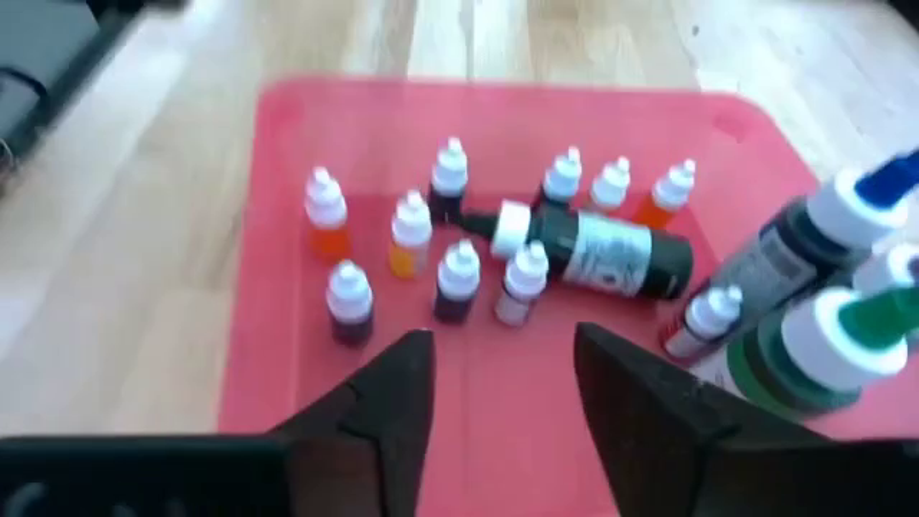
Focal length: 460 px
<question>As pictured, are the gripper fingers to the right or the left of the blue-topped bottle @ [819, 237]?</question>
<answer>Left.</answer>
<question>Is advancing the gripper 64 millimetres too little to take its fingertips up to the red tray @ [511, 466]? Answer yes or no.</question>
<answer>No.</answer>
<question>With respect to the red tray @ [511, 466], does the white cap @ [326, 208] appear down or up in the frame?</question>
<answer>Up.</answer>
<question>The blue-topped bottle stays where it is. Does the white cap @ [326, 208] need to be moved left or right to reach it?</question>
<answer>Right.</answer>
